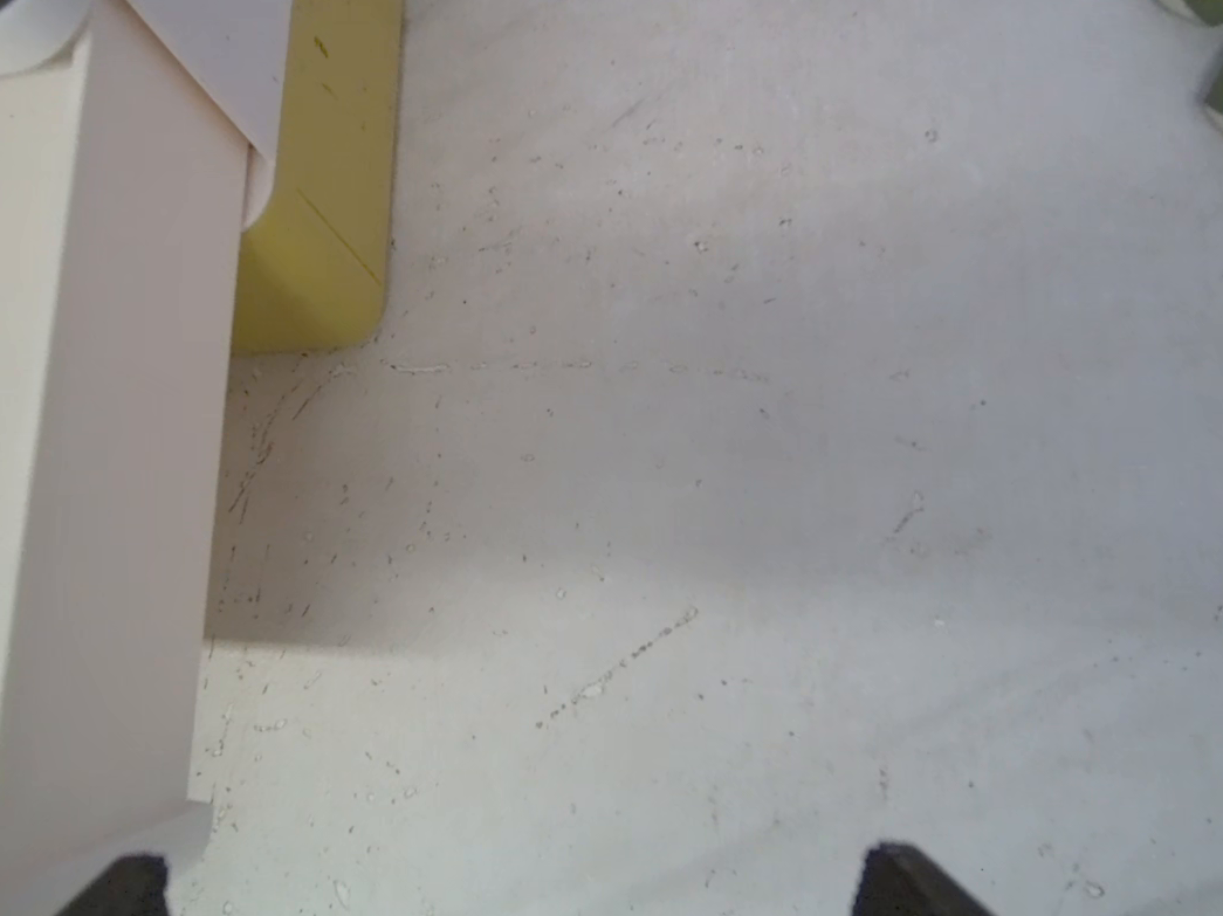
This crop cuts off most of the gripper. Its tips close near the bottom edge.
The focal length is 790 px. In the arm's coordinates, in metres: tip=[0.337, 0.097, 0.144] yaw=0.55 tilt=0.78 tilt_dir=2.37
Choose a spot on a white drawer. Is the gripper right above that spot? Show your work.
White drawer: at (124, 428)
Where the gripper would land: (621, 780)
Gap right in the image: about -0.077 m
Gap up in the image: about 0.065 m
Image right, in the arm's axes = (cos(yaw), sin(yaw)) = (cos(0.55), sin(0.55)) = (0.853, 0.523)
Image up, in the arm's axes = (-sin(yaw), cos(yaw)) = (-0.523, 0.853)
Move = gap right * image right + gap up * image up = -0.077 * (0.853, 0.523) + 0.065 * (-0.523, 0.853) = (-0.100, 0.015) m
Target = tip + move = (0.337, 0.097) + (-0.100, 0.015) = (0.237, 0.112) m
Length of the move = sqrt((-0.100)^2 + 0.015^2) = 0.101 m
Lined up (within 0.02 m)? 0.101 >= 0.02, so no
